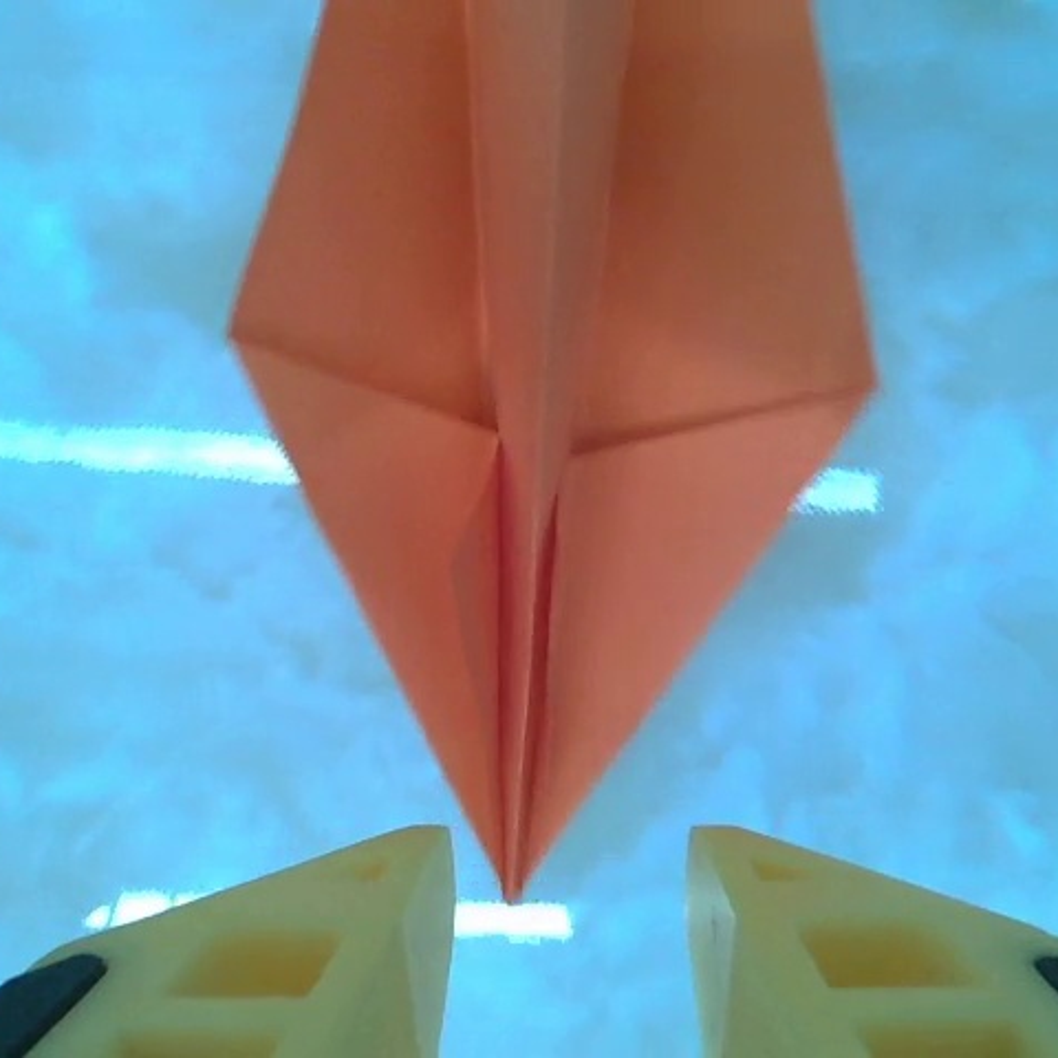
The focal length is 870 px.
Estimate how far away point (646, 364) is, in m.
0.16
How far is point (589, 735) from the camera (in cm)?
16.8
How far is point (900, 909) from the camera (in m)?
0.07
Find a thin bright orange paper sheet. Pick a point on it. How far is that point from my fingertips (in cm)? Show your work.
Where the fingertips would meet: pixel (573, 865), depth: about 9.3 cm
Thin bright orange paper sheet: pixel (549, 318), depth: about 14.5 cm
Forward = object depth - fingertip depth = 14.5 - 9.3 = 5.2 cm
Right of the fingertips: about -0.4 cm
Down from the fingertips: about -7.2 cm
Distance = sqrt(forward^2 + right^2 + down^2) = sqrt(5.2^2 + (-0.4)^2 + (-7.2)^2) = 8.9 cm
